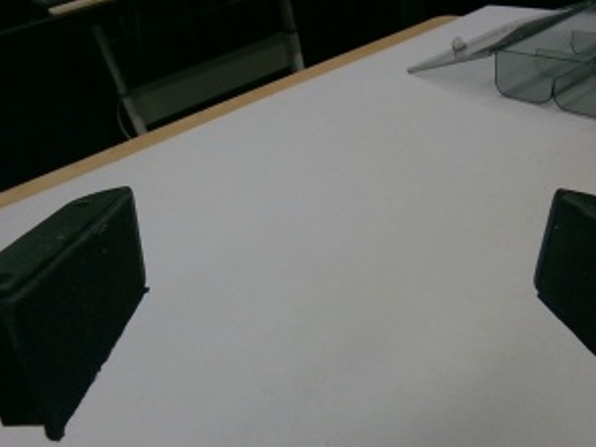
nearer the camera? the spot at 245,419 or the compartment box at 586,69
The spot at 245,419.
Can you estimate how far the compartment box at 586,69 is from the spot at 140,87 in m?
1.657 m.
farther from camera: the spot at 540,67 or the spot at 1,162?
The spot at 1,162.
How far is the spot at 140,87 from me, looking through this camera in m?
1.716 m.
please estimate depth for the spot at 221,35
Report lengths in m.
1.844 m.
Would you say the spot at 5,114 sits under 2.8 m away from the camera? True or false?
True.
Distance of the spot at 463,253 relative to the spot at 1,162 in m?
1.974 m.
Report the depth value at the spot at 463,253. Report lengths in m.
0.269 m.
